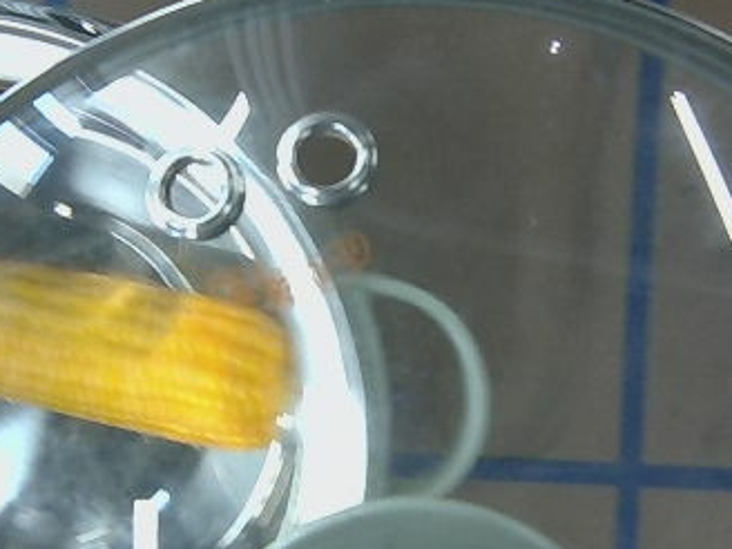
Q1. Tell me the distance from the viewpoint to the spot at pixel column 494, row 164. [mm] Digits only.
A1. 360

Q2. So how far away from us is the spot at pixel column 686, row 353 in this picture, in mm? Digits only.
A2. 434

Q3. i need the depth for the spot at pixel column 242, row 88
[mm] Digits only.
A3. 213

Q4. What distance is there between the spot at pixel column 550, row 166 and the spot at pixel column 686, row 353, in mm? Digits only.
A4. 117

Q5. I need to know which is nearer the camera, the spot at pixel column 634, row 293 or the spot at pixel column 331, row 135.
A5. spot at pixel column 331, row 135

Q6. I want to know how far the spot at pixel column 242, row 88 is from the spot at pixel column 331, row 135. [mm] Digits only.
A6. 35

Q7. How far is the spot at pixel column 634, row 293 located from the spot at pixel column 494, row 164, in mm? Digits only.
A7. 107

